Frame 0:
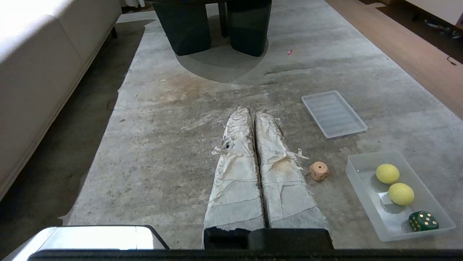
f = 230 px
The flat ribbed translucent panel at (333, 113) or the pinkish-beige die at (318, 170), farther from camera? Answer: flat ribbed translucent panel
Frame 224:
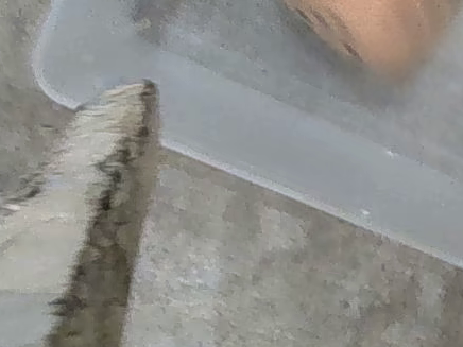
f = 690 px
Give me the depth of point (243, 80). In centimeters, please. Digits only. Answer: 28.0
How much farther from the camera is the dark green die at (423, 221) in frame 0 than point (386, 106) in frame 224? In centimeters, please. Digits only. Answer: 36.5
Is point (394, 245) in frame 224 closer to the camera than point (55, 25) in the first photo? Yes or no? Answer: yes
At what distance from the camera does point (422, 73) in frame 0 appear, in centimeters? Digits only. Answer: 119.6
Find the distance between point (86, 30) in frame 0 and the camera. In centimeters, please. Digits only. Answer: 122.7
